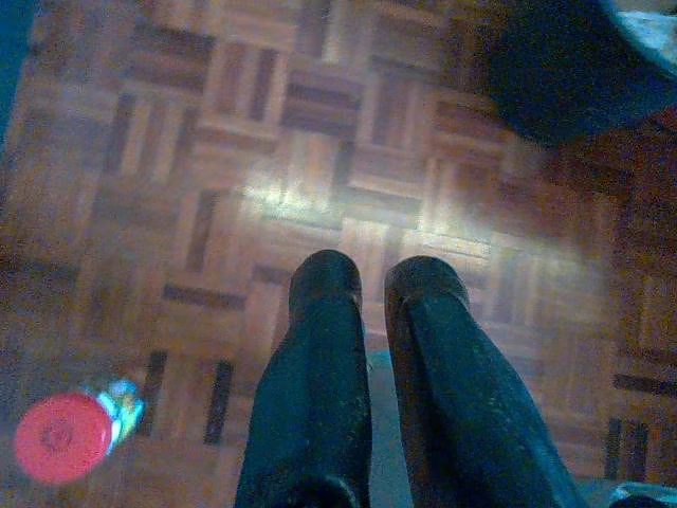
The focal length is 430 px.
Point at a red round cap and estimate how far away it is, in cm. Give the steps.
Pixel: (62, 436)
Opposite edges: (34, 406), (90, 470)
Apparent span = √((90 - 34)² + (470 - 406)²) = 85 px
True span ≈ 9.7 cm
Depth = focal length · true span / apparent span = 430 · 9.7 / 85 = 49.1 cm
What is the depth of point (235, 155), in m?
0.66
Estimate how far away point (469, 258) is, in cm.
68.3
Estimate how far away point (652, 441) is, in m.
0.70
